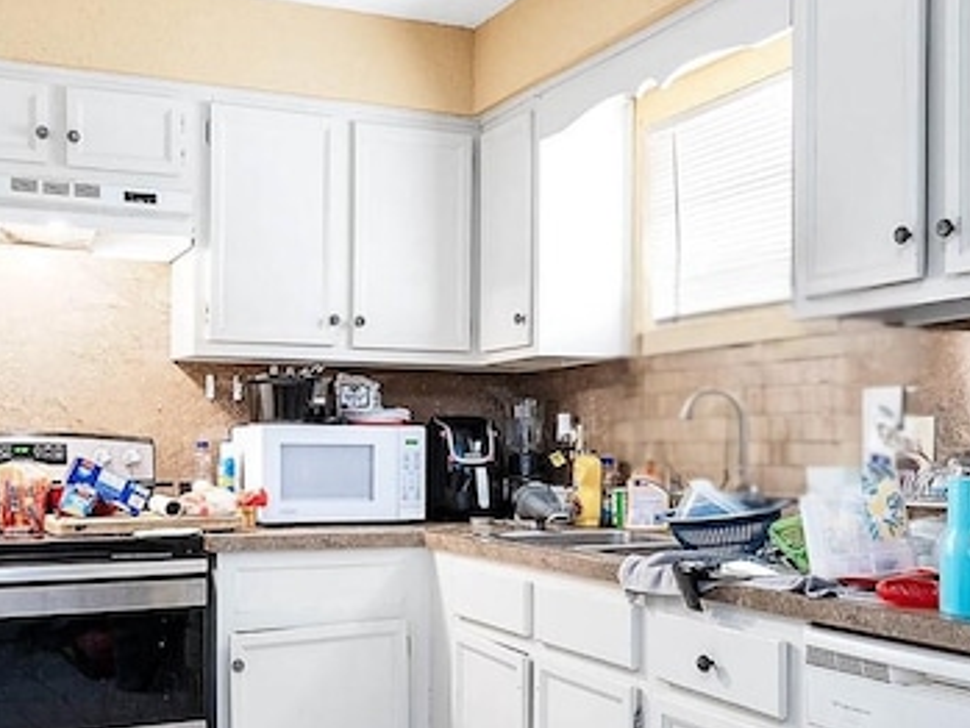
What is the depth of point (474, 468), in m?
3.891
